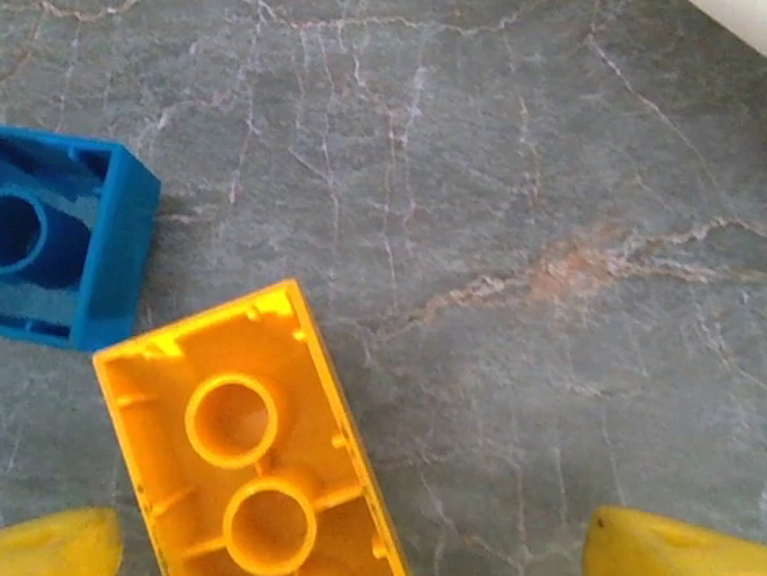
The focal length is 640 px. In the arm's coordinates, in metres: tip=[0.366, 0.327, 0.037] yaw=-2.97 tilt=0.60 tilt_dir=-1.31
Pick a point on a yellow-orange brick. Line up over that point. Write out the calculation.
Yellow-orange brick: pixel (263, 516)
Where the gripper would land: (354, 535)
Gap right in the picture ~ -0.013 m
Gap up in the picture ~ 0.003 m
Picture right, in the arm's axes = (cos(yaw), sin(yaw)) = (cos(-2.97), sin(-2.97)) = (-0.985, -0.171)
Picture up, in the arm's axes = (-sin(yaw), cos(yaw)) = (0.171, -0.985)
Move = gap right * picture right + gap up * picture up = -0.013 * (-0.985, -0.171) + 0.003 * (0.171, -0.985) = (0.013, -0.001) m
New position = tip + move = (0.366, 0.327) + (0.013, -0.001) = (0.379, 0.326) m
Distance to move = sqrt(0.013**2 + (-0.001)**2) = 0.013 m
Lined up already (within 0.02 m)? 0.013 < 0.02, so yes
